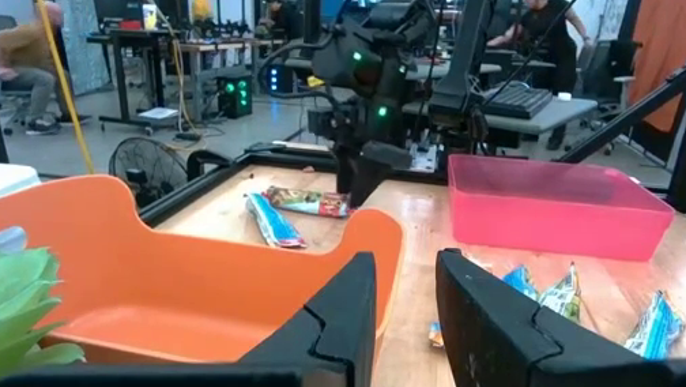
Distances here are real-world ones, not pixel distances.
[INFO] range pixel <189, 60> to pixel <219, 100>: 0.50 meters.
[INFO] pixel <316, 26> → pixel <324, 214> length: 0.79 meters.
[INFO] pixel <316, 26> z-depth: 1.24 meters.
